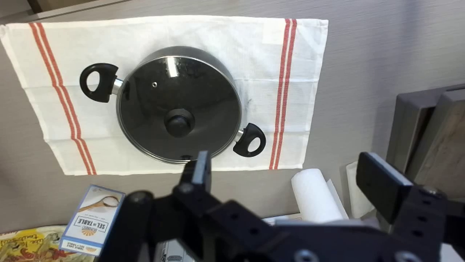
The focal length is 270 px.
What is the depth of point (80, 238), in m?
0.676
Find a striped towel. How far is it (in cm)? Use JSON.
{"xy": [269, 49], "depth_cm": 58.0}
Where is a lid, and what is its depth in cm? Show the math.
Location: (178, 106)
Endpoints: (119, 121), (237, 96)
Apparent size = sqrt((237 - 119)**2 + (121 - 96)**2) = 121 px
Physical size ~ 24.8 cm
Distance = focal length * physical size / apparent size = 270 * 24.8 / 121 = 55.3 cm
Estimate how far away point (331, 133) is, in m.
0.705
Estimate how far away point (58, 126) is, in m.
0.665
